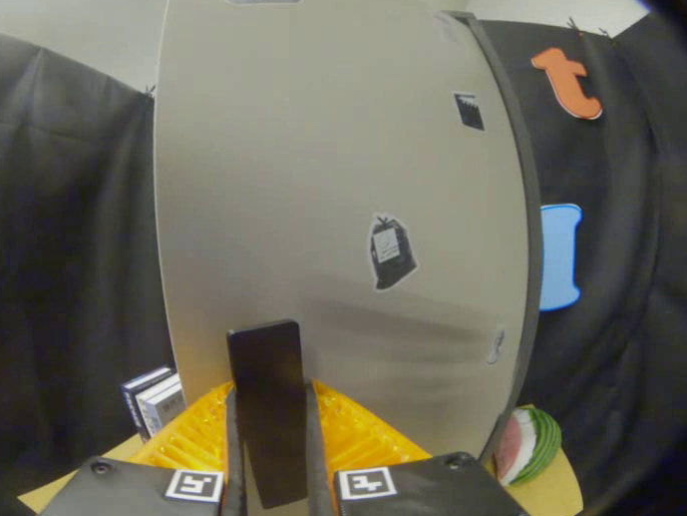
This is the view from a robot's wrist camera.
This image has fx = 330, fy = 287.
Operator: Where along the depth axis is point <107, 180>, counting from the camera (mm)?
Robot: 736mm
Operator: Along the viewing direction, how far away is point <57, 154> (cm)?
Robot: 56.0cm
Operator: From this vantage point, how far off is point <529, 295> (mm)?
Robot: 293mm
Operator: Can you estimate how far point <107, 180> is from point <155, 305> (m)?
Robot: 0.467m
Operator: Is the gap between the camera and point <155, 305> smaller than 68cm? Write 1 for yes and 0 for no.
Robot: 0
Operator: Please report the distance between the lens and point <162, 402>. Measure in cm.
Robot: 52.3cm
